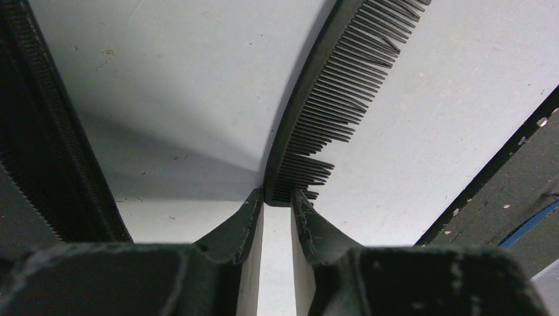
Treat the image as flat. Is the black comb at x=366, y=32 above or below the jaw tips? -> Above.
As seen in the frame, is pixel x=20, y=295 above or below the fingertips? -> Below.
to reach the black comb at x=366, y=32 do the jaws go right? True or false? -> True
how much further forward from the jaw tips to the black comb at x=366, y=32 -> Approximately 1.0 in.
